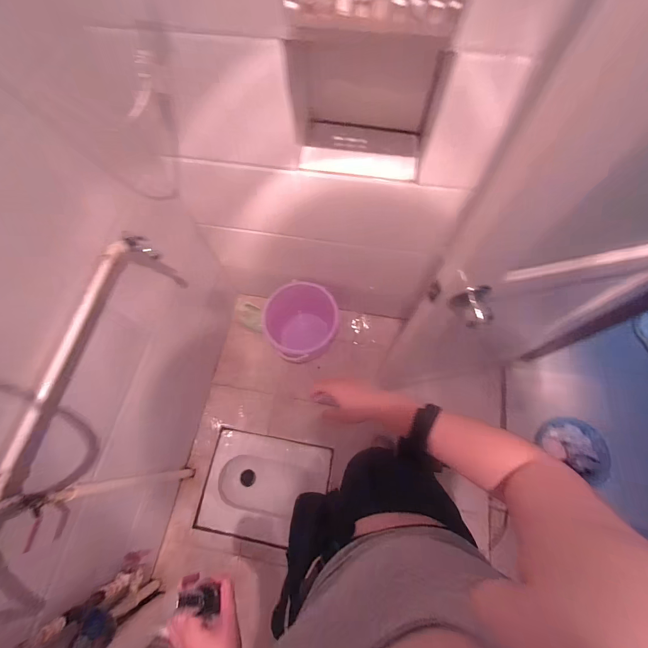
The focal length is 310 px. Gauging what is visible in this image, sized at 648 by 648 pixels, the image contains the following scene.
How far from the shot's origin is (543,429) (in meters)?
1.434

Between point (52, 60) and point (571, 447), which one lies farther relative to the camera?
point (571, 447)

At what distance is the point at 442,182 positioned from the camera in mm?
822

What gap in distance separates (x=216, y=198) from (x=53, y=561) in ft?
3.674

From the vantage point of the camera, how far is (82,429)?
0.830m

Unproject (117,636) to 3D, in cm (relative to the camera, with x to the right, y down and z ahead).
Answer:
(-60.2, 91.2, 91.7)

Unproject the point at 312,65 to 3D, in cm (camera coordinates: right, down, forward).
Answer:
(-3.0, -66.5, 80.9)

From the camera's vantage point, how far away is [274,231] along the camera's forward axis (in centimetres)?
133.3

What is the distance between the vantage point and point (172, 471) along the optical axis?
1426mm

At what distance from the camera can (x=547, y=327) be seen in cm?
139.7

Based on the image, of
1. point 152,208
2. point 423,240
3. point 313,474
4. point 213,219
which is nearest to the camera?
point 152,208

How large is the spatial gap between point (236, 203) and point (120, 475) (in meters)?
0.988

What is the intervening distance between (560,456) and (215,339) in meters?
1.696

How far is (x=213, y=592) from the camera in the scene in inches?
16.67

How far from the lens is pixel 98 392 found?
85.1 cm

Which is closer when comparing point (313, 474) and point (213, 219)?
point (213, 219)

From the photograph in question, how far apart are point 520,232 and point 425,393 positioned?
0.850 m

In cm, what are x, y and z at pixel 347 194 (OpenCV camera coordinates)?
(9.4, -51.8, 126.1)

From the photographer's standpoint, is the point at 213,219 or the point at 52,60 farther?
the point at 213,219

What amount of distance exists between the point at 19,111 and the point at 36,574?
1.024m

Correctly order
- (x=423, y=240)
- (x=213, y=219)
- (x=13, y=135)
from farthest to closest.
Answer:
(x=423, y=240)
(x=213, y=219)
(x=13, y=135)

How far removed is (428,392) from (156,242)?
4.330 ft

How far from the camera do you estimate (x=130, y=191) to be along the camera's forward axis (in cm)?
85.0
